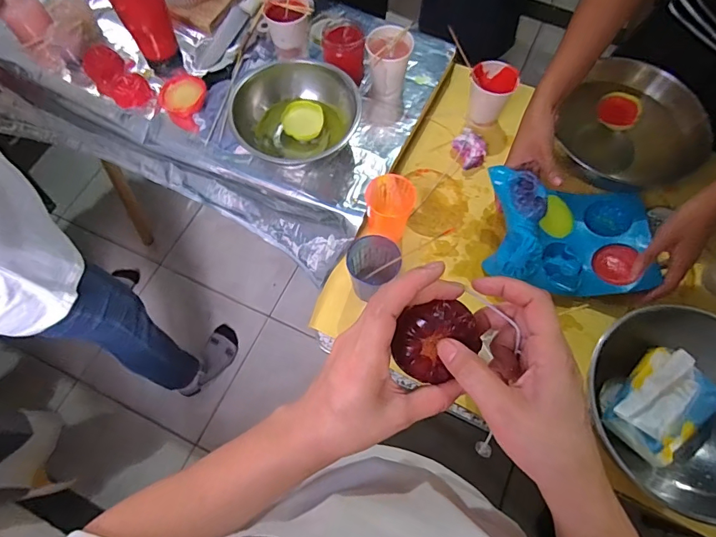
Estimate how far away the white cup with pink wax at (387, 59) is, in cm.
73.5
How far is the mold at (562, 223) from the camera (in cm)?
64.8
